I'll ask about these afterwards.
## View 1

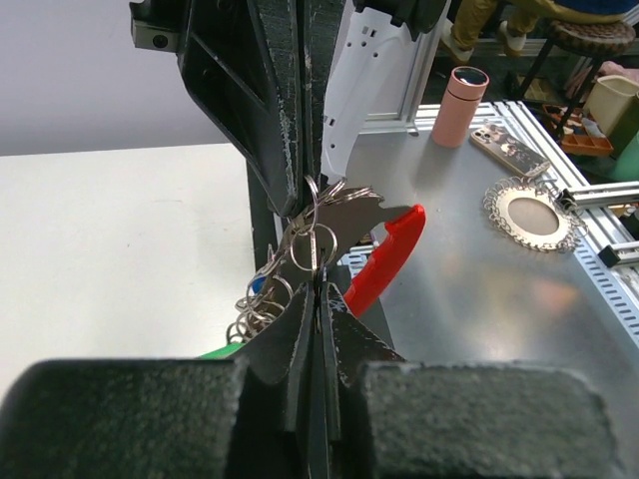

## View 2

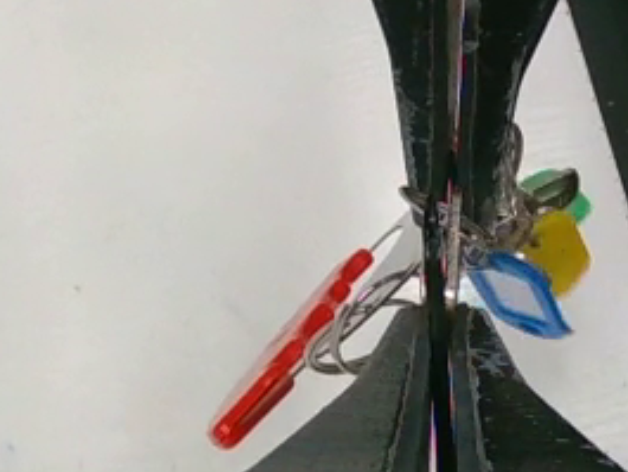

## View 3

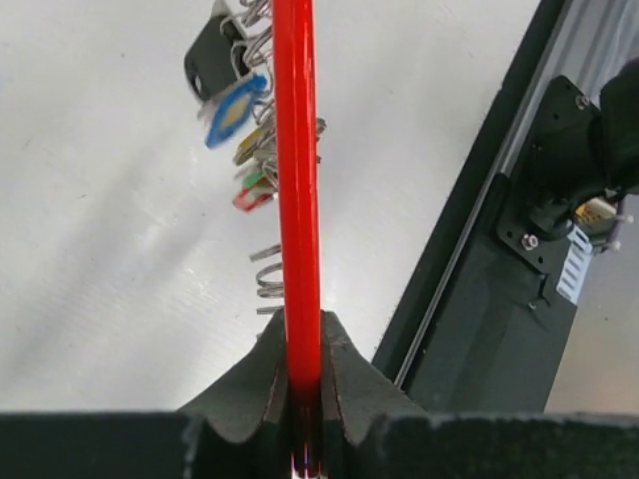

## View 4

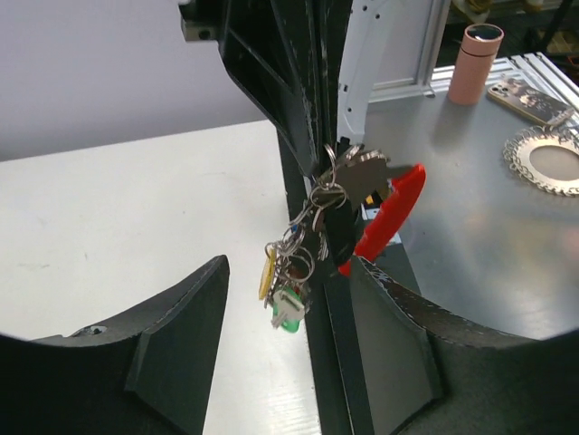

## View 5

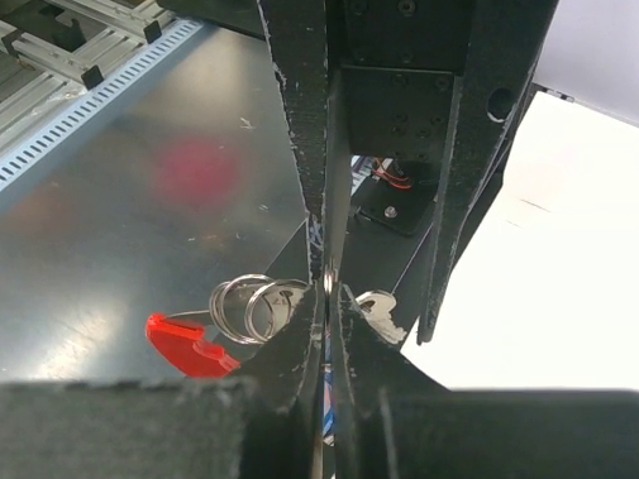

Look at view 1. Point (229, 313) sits 518 mm from the camera.
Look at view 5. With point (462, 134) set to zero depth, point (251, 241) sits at 406 mm.
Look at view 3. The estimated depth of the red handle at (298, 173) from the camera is 84 mm.
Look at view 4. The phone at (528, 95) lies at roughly 700 mm from the camera.
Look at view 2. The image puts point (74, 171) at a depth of 474 mm.
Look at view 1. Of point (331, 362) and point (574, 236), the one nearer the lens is point (331, 362).
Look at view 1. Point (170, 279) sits 541 mm from the camera.
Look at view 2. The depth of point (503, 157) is 156 mm.
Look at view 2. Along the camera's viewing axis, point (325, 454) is 89 mm out.
